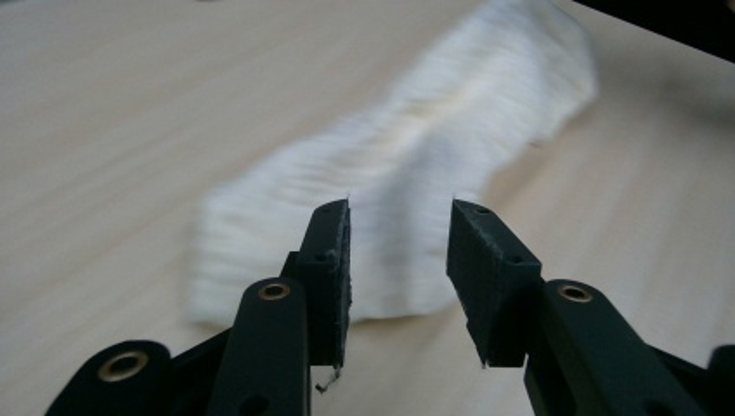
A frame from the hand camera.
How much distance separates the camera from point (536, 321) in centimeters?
7.3 centimeters
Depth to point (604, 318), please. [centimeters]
6.3 centimeters
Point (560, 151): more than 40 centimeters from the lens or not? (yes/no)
No
